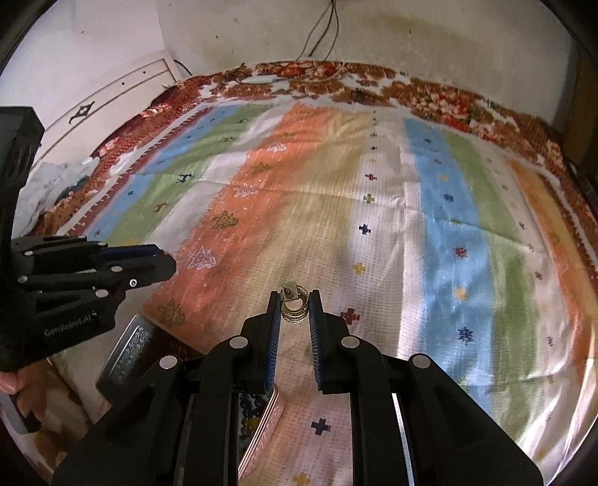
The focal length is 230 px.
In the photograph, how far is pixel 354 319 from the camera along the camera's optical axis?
8.63 inches

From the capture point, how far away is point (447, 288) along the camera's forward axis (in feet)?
0.755

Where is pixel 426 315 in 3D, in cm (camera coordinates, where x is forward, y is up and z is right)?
(21.3, -7.6, 13.9)

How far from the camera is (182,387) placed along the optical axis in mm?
60

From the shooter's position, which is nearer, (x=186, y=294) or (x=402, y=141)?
(x=186, y=294)

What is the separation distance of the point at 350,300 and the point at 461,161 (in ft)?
1.399

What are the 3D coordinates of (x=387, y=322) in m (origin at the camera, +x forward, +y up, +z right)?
(0.211, -0.078, 0.090)

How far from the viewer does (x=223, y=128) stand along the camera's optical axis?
52.3cm

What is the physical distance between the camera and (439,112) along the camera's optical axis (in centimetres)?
55.3

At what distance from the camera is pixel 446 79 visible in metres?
0.620

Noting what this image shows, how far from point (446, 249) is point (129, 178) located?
0.647 metres

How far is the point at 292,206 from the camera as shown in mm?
323

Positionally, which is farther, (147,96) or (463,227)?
(147,96)

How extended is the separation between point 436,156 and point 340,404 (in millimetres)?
481

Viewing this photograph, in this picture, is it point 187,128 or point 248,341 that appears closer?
point 248,341

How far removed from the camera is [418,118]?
0.526 metres

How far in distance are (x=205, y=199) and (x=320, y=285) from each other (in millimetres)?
233

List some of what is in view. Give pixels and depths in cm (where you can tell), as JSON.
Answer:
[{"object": "small tag", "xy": [291, 291], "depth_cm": 12.6}, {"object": "white panel", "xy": [111, 100]}]
